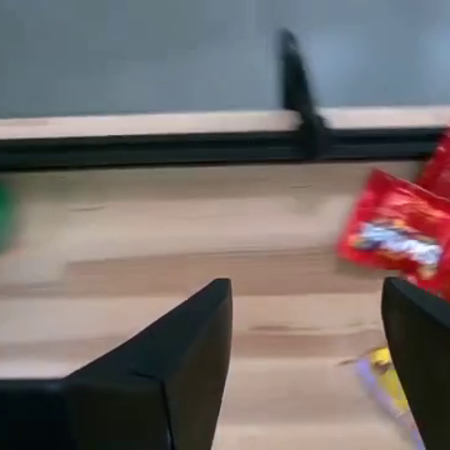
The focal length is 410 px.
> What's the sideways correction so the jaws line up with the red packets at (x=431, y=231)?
0.096 metres to the right, more or less.
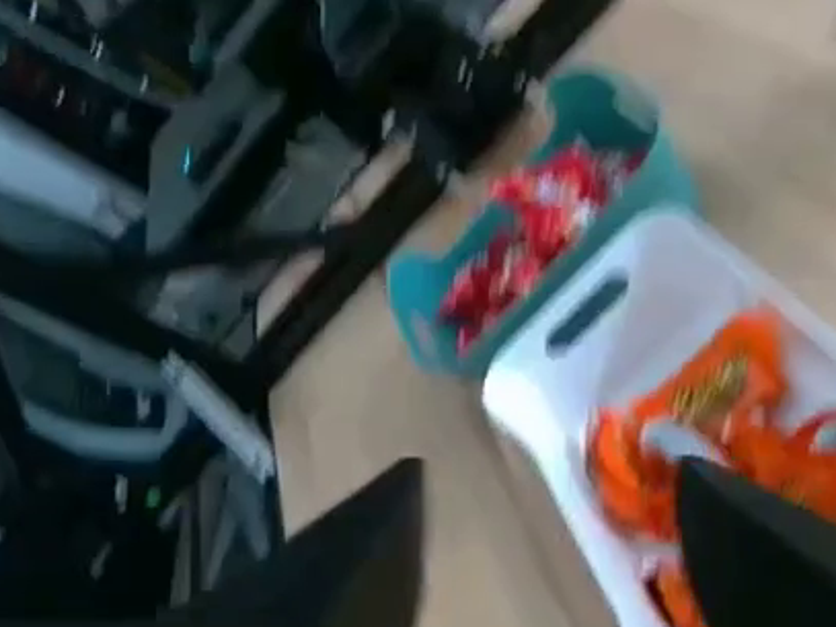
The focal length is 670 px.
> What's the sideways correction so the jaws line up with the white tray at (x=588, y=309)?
0.037 metres to the right, more or less.
